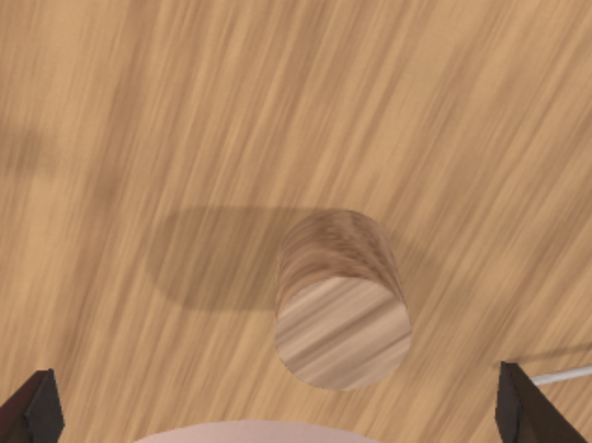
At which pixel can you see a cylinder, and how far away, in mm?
[339,302], 240 mm

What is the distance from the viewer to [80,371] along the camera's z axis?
314 millimetres

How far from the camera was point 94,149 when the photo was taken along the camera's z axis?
271 mm

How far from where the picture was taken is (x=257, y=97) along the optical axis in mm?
262

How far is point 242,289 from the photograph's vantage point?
0.30 metres

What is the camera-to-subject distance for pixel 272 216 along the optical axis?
28.2 centimetres

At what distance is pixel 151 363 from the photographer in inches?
12.32

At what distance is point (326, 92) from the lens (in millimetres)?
261
